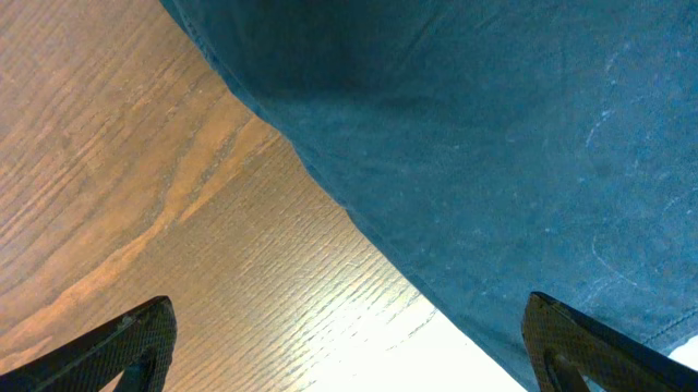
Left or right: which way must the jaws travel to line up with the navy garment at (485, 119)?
That's right.
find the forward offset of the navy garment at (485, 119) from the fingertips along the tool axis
15.0 cm along the approach axis.
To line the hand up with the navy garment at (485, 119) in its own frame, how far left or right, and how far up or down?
Move the gripper 8.7 cm right and 2.2 cm up.
